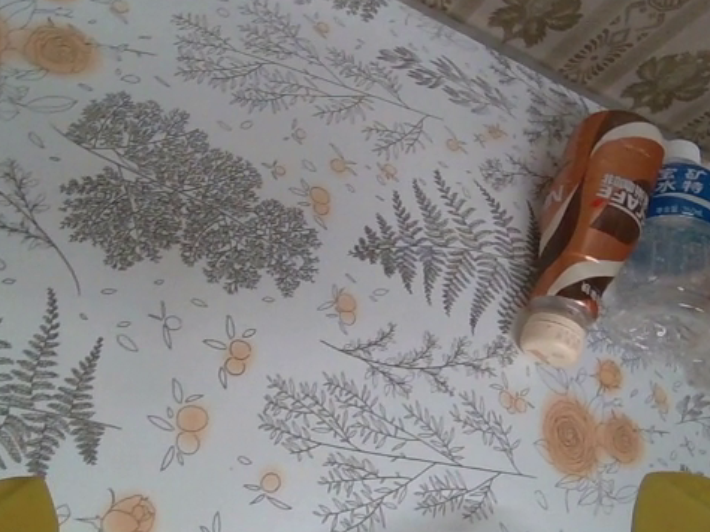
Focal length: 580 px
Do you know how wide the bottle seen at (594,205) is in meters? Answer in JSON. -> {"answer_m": 0.052}
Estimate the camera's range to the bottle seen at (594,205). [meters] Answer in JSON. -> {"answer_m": 0.329}
